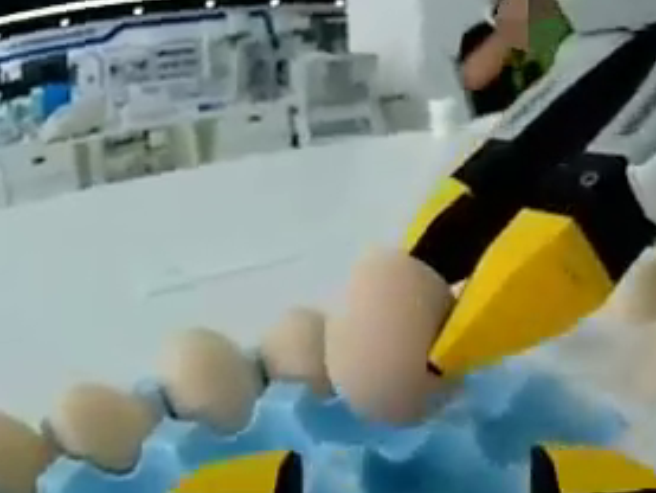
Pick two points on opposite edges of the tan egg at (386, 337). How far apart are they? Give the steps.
True size ≈ 4.8 cm
Edge pixels: (382, 420), (392, 250)
Apparent size = √((392 - 382)² + (420 - 250)²) = 170 px
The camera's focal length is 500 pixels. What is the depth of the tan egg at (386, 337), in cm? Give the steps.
Distance from the camera = focal length × true size / apparent size = 500 × 4.8 / 170 = 14.1 cm
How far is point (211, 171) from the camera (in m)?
0.872
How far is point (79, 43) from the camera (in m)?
4.785
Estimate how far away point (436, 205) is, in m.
0.169
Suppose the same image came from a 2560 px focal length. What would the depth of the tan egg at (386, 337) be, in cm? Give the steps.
Distance from the camera = focal length × true size / apparent size = 2560 × 4.8 / 170 = 72.3 cm
